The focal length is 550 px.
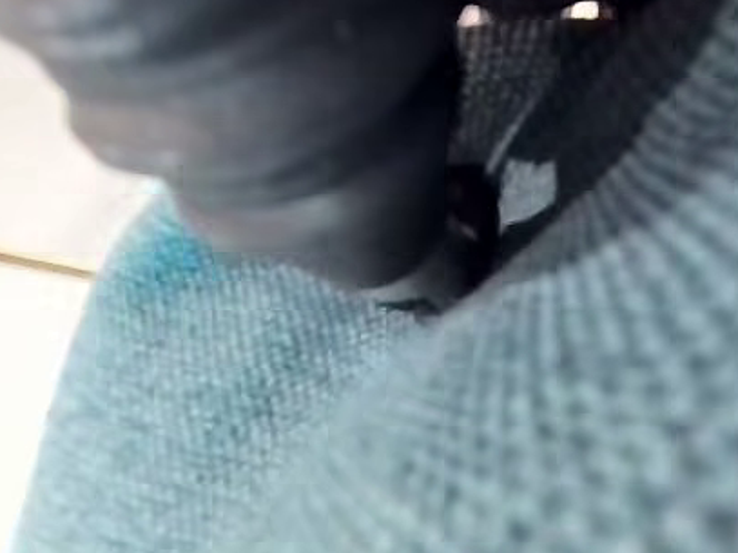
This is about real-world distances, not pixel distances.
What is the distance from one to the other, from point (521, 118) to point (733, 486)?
73 mm

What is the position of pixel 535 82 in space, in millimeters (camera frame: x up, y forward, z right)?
(37, 103, 32)

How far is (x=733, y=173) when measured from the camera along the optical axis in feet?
0.20

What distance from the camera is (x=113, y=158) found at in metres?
0.07

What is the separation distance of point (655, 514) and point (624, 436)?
10mm

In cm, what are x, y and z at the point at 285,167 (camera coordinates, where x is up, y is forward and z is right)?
(1.2, 6.4, -0.9)

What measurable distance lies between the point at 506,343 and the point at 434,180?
2.5 cm

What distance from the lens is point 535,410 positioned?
2.54 inches

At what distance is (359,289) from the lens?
0.09 meters

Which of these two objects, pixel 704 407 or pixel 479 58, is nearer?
pixel 704 407

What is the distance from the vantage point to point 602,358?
0.06 m

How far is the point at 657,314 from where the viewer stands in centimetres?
6.3

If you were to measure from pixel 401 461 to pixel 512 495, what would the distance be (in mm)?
24

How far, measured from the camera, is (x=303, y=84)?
0.06 m

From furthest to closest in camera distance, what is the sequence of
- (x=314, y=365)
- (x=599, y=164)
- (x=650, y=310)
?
1. (x=314, y=365)
2. (x=599, y=164)
3. (x=650, y=310)

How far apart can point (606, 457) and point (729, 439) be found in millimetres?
15

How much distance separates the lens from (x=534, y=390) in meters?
0.07

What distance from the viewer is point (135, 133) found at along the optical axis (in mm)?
62

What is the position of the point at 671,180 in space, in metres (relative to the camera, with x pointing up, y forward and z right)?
(0.013, 0.068, 0.039)

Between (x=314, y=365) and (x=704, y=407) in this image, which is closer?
(x=704, y=407)

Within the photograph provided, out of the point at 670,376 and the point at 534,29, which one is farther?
the point at 534,29

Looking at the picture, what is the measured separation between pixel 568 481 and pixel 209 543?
7.6 cm

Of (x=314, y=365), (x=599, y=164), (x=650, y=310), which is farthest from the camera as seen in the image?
(x=314, y=365)
